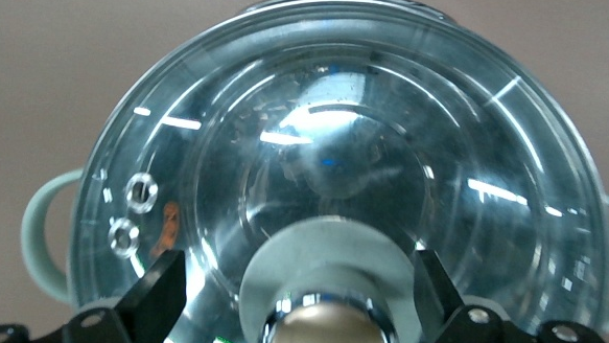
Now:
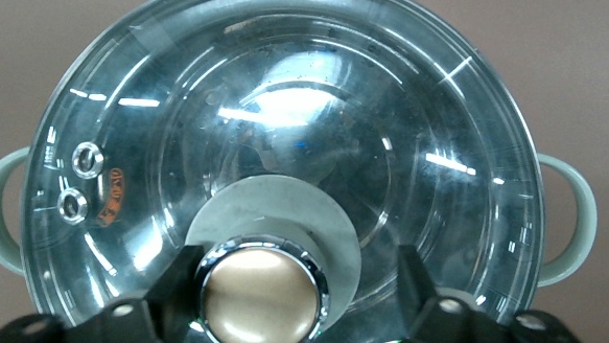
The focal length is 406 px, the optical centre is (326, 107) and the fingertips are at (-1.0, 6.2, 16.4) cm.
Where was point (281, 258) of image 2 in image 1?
[346, 309]
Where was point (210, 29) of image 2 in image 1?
[255, 57]
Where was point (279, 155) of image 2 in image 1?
[315, 177]
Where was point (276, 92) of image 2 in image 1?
[315, 114]
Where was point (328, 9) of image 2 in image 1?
[372, 36]
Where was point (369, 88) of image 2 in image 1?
[409, 111]
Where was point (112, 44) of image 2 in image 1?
[164, 74]
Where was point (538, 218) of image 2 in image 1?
[602, 253]
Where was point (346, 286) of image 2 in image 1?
[410, 329]
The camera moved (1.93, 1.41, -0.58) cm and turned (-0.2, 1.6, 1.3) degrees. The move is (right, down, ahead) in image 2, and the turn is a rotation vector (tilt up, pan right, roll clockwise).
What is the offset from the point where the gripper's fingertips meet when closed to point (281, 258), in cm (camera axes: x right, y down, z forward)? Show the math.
Match in image 1: (346, 309)
Lens distortion: small
Without the rotation = (346, 309) rotated by (0.2, -1.6, -1.3) degrees = (339, 307)
Parallax in x = 339 − 281 = 58 px
Pixels from centre = 339 − 326 = 13 px
Depth = (focal length × move right − pixels from centre × move ahead) ÷ parallax = (406 × 1.93 − 13 × (-0.58)) ÷ 58 = (783.58 − (-7.54)) ÷ 58 = 791.12 ÷ 58 = 13.6 cm
Right of the camera = (x − centre x) × depth ÷ focal length = (281 − 326) × 13.6 ÷ 406 = -1.5 cm
Down from the camera = (y − centre y) × depth ÷ focal length = (258 − 107) × 13.6 ÷ 406 = 5.1 cm
From the fingertips = (right, down, depth) − fingertips = (-1.5, 5.1, 13.6) − (-1.0, 6.2, 16.4) = (-0.5, -1.1, -2.8) cm
Between the fingers? maybe
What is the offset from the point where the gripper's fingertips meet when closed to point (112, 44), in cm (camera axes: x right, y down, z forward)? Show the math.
Match in image 1: (164, 74)
Lens distortion: small
Without the rotation = (164, 74) rotated by (0.2, -1.6, -1.3) degrees = (150, 76)
Parallax in x = 150 − 112 = 38 px
Pixels from centre = 150 − 326 = -176 px
Depth = (focal length × move right − pixels from centre × move ahead) ÷ parallax = (406 × 1.93 − (-176) × (-0.58)) ÷ 38 = (783.58 − 102.08) ÷ 38 = 681.5 ÷ 38 = 17.9 cm
Right of the camera = (x − centre x) × depth ÷ focal length = (112 − 326) × 17.9 ÷ 406 = -9.4 cm
Down from the camera = (y − centre y) × depth ÷ focal length = (44 − 107) × 17.9 ÷ 406 = -2.8 cm
From the fingertips = (right, down, depth) − fingertips = (-9.4, -2.8, 17.9) − (-1.0, 6.2, 16.4) = (-8.4, -9.0, 1.5) cm
Between the fingers? no
